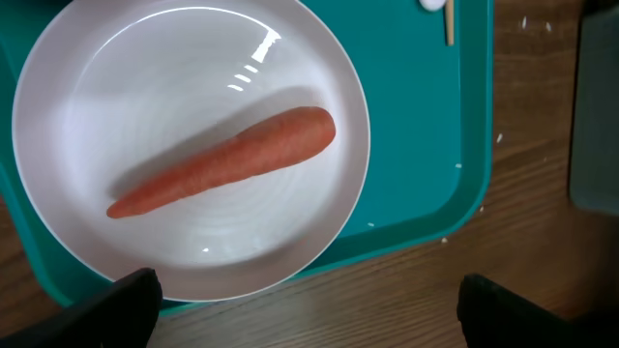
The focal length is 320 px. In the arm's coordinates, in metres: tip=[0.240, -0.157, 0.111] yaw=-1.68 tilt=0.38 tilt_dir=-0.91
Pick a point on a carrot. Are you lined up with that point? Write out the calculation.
Carrot: at (288, 138)
Spot straight below the gripper: (260, 192)
Gap right in the picture: about 0.013 m
Gap up in the picture: about 0.037 m
Picture right, in the arm's axes = (cos(yaw), sin(yaw)) = (cos(-1.68), sin(-1.68)) = (-0.109, -0.994)
Picture up, in the arm's axes = (-sin(yaw), cos(yaw)) = (0.994, -0.109)
Move = gap right * picture right + gap up * picture up = 0.013 * (-0.109, -0.994) + 0.037 * (0.994, -0.109) = (0.035, -0.017) m
Goal = tip + move = (0.240, -0.157) + (0.035, -0.017) = (0.275, -0.174) m
Length of the move = sqrt(0.035^2 + (-0.017)^2) = 0.039 m
Lined up (within 0.02 m)? 0.039 >= 0.02, so no
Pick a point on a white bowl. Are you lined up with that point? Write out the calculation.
White bowl: at (153, 75)
Spot straight below the gripper: (260, 192)
Gap right in the picture: about -0.059 m
Gap up in the picture: about 0.070 m
Picture right, in the arm's axes = (cos(yaw), sin(yaw)) = (cos(-1.68), sin(-1.68)) = (-0.109, -0.994)
Picture up, in the arm's axes = (-sin(yaw), cos(yaw)) = (0.994, -0.109)
Move = gap right * picture right + gap up * picture up = -0.059 * (-0.109, -0.994) + 0.070 * (0.994, -0.109) = (0.076, 0.051) m
Goal = tip + move = (0.240, -0.157) + (0.076, 0.051) = (0.316, -0.106) m
Length of the move = sqrt(0.076^2 + 0.051^2) = 0.092 m
Lined up (within 0.02 m)? 0.092 >= 0.02, so no
